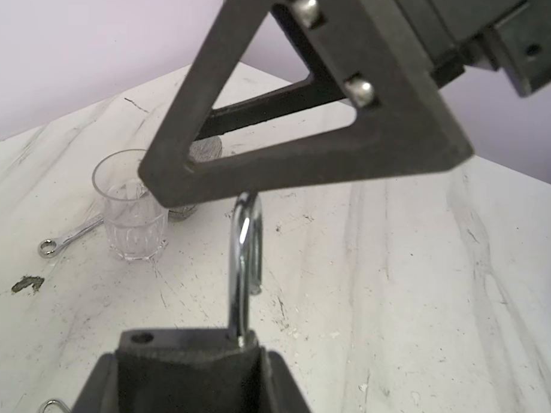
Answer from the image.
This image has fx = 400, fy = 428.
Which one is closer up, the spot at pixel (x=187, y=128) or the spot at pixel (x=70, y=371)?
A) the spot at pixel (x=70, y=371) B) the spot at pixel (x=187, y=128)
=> B)
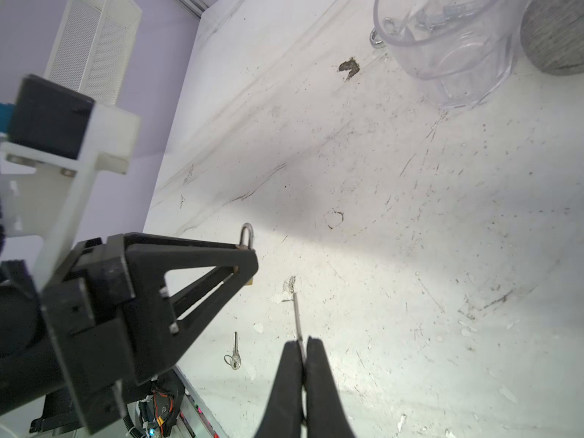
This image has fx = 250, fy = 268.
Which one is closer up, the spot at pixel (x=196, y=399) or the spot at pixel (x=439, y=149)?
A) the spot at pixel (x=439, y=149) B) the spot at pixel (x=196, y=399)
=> A)
